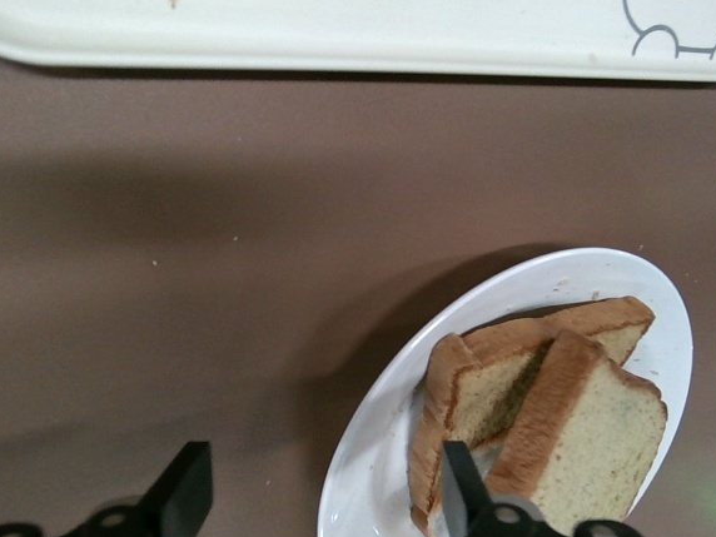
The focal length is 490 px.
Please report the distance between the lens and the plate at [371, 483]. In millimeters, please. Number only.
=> 219
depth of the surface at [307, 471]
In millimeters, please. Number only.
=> 220
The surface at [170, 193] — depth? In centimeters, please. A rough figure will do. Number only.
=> 16
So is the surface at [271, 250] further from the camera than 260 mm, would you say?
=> no
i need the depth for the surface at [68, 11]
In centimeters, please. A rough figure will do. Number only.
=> 13
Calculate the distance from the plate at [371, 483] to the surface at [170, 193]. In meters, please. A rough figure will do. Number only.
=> 0.15
